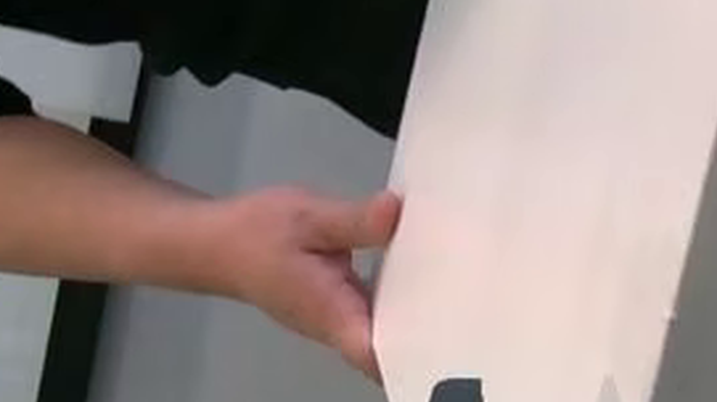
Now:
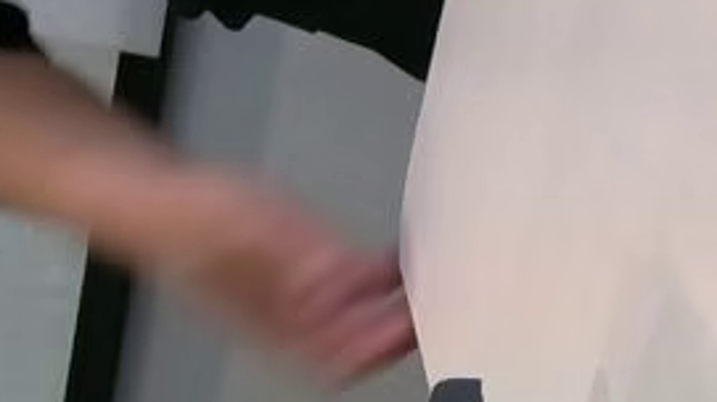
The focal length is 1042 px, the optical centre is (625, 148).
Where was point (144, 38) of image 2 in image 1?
[116, 102]
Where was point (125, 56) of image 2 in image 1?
[97, 121]
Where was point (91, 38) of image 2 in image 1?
[67, 104]
